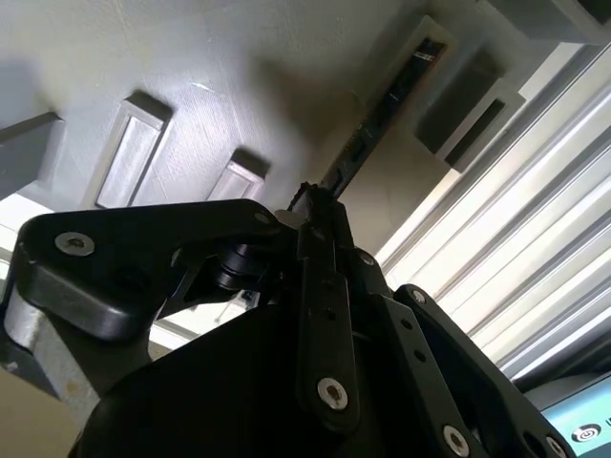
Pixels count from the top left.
Question: Compared with pixel (123, 175), is pixel (399, 271) farther from the camera?
A: No B: Yes
Answer: B

Question: What's the depth to pixel (582, 249)?
A: 140 mm B: 210 mm
Answer: B

Question: Which has more distance from the camera: pixel (302, 234) or pixel (144, 237)?
A: pixel (302, 234) B: pixel (144, 237)
Answer: A

Question: Report the depth value at pixel (123, 19).
A: 97 mm B: 142 mm C: 300 mm D: 206 mm
Answer: B

